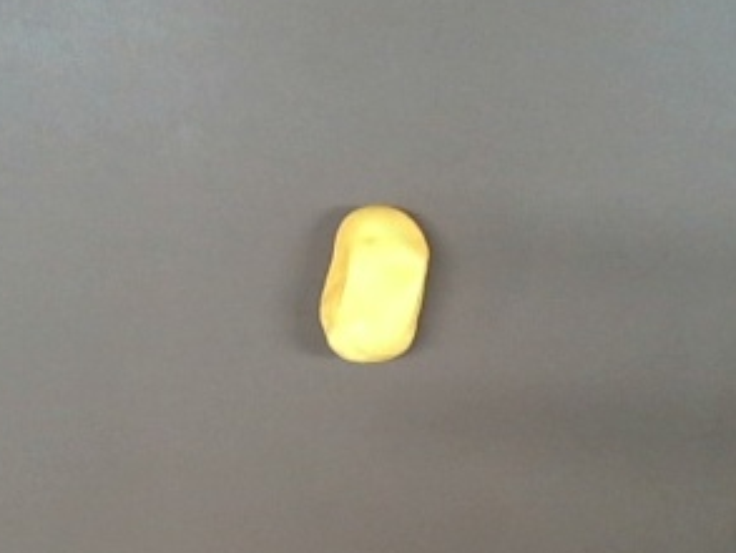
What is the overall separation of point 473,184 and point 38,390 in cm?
30.0

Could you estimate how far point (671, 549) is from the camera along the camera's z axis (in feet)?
2.083

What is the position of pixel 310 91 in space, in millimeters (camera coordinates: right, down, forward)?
(-35, -107, 585)

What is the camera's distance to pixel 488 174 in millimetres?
597

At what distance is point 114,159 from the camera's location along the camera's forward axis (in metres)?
0.586

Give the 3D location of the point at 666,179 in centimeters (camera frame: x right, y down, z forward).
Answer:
(17.5, -5.6, 60.0)

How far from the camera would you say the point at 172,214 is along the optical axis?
59.3 centimetres

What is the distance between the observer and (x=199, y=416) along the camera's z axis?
61.2 cm

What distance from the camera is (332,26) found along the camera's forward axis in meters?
0.580

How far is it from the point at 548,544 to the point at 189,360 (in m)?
0.262

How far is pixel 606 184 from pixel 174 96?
0.857 feet

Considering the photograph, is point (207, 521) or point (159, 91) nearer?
point (159, 91)

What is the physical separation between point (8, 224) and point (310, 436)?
0.751 feet

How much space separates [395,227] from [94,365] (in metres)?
0.209

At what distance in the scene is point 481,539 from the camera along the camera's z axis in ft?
2.068

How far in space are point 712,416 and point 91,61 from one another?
0.437m

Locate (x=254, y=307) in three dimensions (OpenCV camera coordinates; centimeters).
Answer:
(-7.1, 2.0, 60.3)

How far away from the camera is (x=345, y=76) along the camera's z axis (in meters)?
0.584

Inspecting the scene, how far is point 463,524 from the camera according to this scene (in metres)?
0.628
